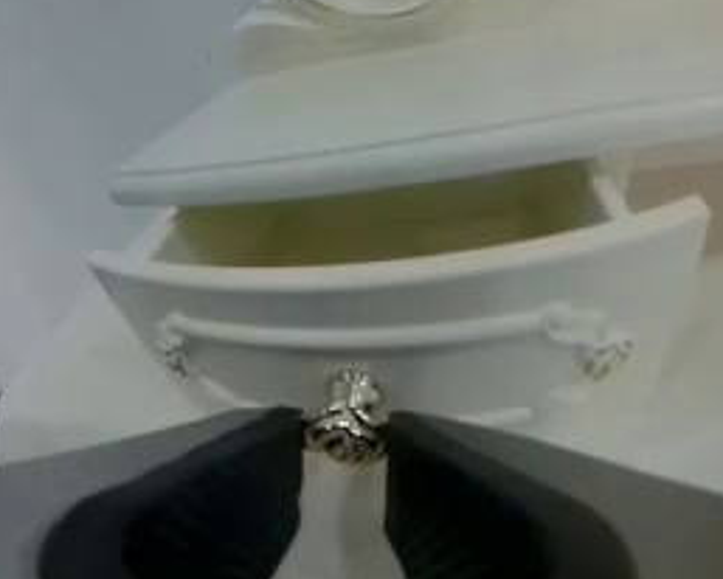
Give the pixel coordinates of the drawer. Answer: [414, 310]
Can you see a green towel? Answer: No
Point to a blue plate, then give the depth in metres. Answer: Not in frame
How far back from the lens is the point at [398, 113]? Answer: About 0.120 meters
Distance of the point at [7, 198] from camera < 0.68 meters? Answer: Yes
